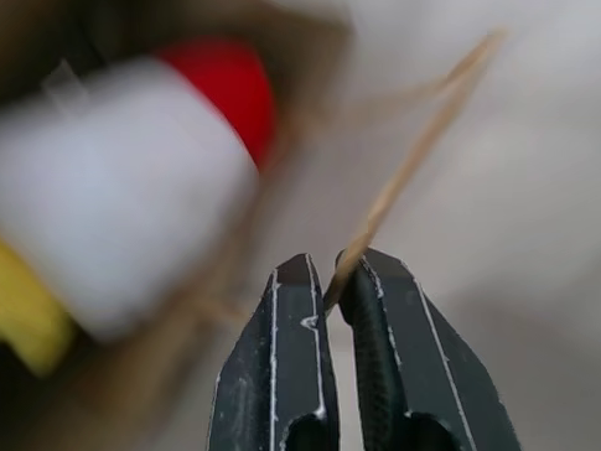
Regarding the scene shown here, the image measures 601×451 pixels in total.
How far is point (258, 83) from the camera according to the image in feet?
0.46

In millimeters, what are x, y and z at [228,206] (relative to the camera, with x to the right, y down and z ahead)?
(-20, -5, 134)

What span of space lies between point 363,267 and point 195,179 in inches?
2.58

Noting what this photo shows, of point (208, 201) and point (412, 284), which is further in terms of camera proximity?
point (208, 201)

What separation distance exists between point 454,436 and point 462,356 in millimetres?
11

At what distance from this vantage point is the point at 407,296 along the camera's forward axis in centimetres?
7.5

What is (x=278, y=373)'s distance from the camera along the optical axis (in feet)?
0.21

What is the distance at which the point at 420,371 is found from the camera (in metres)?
0.06

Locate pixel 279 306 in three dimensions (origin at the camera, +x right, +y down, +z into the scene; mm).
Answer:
(-3, 12, 72)

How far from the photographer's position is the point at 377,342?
7.0cm

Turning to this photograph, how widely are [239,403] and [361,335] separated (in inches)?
0.93

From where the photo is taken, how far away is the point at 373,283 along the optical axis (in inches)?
3.10

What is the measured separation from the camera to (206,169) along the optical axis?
0.434 ft

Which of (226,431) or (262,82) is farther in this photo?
(262,82)

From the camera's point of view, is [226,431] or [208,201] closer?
[226,431]

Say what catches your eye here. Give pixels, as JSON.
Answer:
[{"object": "white chicken toy", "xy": [97, 182]}]

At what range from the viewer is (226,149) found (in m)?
0.13
